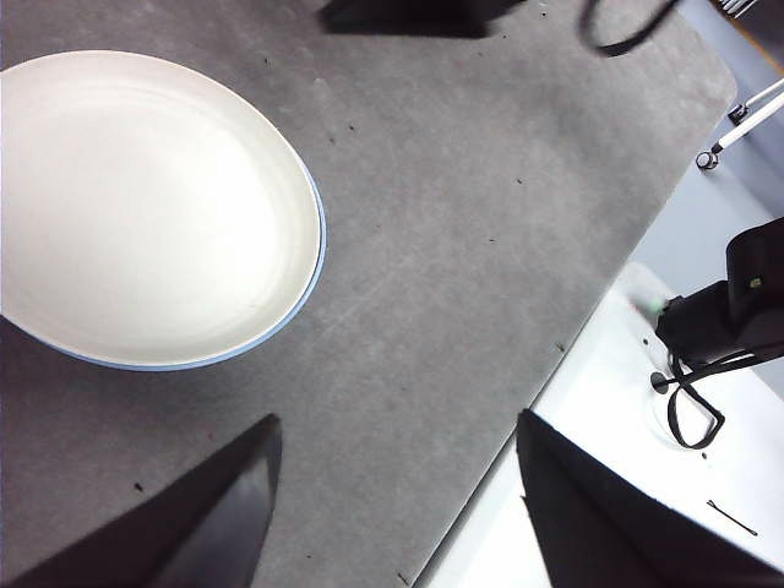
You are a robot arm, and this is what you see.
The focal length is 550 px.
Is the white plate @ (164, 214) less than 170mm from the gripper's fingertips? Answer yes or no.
no
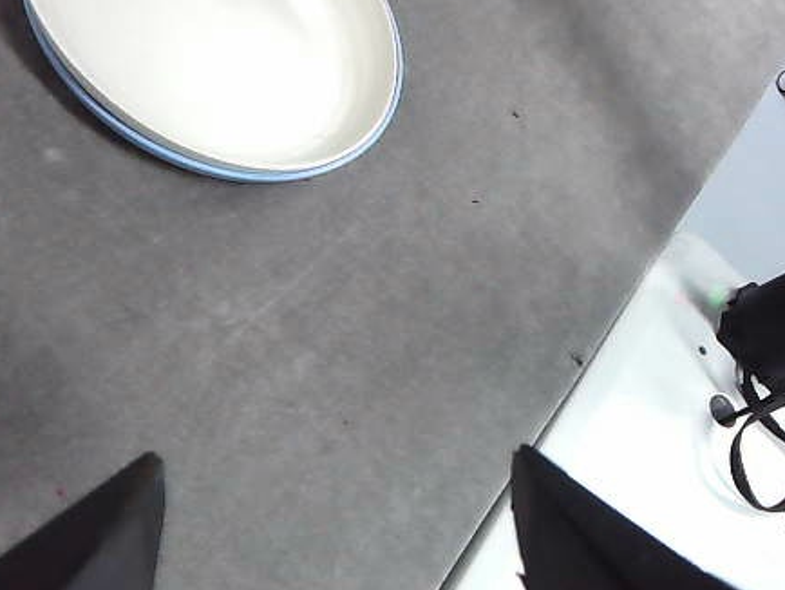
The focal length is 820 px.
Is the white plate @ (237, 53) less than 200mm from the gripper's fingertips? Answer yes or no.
no
